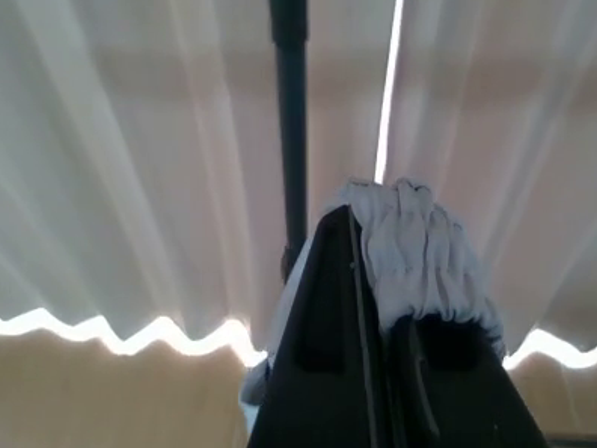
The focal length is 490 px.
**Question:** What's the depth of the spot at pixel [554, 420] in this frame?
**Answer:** 111.8 centimeters.

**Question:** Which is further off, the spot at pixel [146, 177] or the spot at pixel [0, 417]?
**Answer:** the spot at pixel [0, 417]

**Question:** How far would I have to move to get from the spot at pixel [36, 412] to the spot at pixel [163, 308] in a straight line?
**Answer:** ~39.4 centimeters

